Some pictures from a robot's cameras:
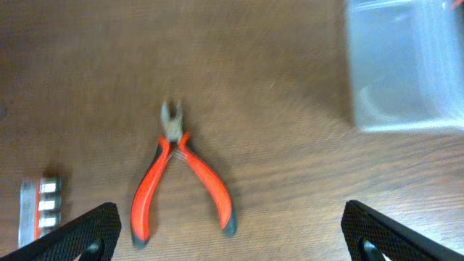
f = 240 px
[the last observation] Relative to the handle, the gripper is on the right.
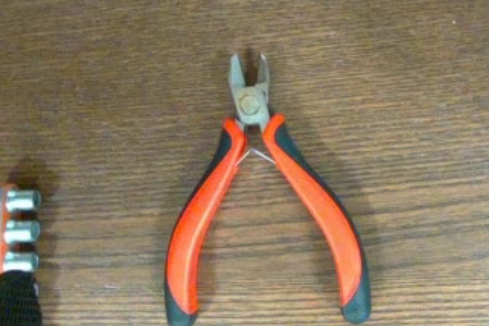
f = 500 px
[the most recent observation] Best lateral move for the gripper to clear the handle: left.
